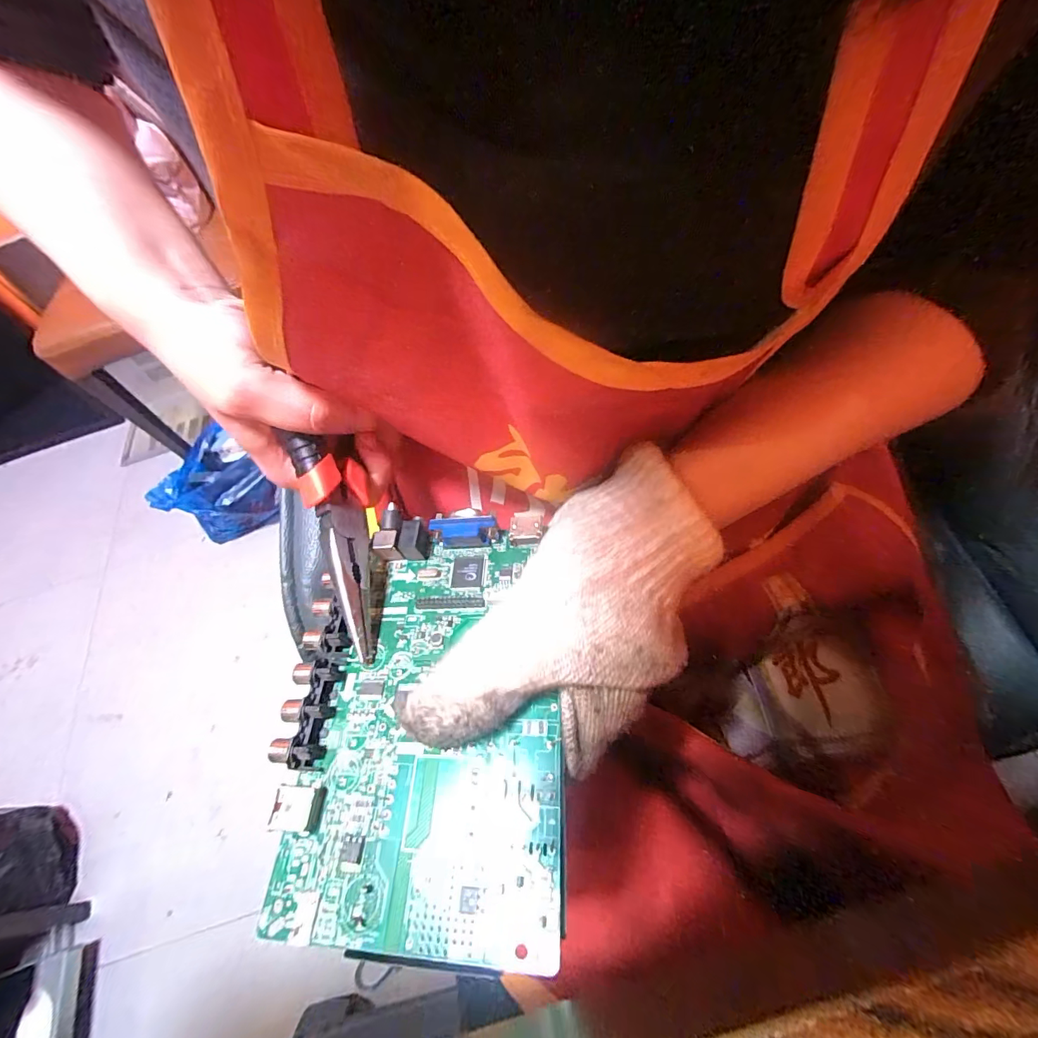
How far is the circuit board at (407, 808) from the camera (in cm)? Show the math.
Edges: (460, 514), (416, 966)
Actual size ≈ 17.3 cm
Size in pixels = √((460 − 416)² + (966 − 514)²) = 454 px
Focal length ≈ 460 px
Distance from the camera = focal length × actual size / size in pixels = 460 × 17.3 / 454 = 17.5 cm
